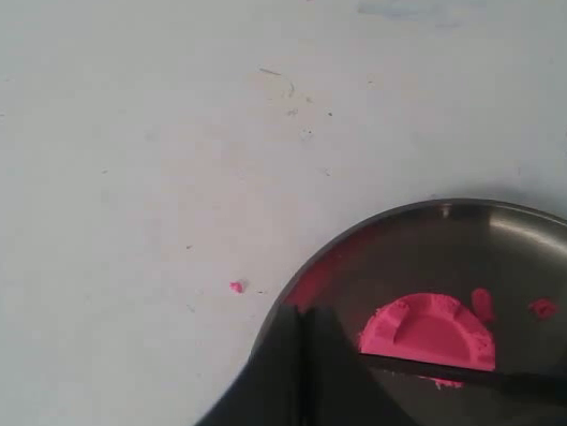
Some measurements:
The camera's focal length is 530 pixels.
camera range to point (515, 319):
306 millimeters
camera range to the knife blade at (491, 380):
292 millimeters
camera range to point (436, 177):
350 millimeters
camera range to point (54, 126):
380 millimeters
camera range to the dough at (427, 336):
276 millimeters
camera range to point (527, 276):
313 millimeters
